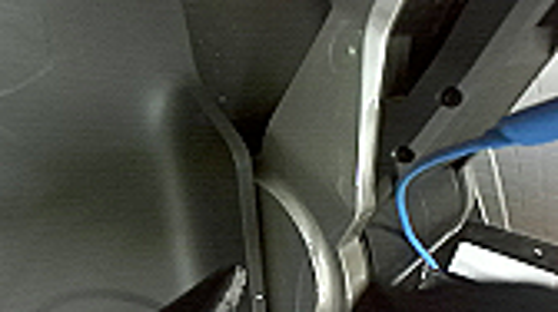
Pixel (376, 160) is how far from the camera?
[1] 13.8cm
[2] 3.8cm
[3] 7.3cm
1
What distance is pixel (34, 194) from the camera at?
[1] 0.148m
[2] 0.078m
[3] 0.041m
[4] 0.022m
1
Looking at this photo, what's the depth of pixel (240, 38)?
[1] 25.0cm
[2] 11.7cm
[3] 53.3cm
1
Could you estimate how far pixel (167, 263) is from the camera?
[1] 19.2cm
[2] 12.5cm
1
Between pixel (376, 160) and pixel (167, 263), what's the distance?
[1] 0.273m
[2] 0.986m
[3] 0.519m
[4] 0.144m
4
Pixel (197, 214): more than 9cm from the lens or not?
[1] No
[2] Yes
2
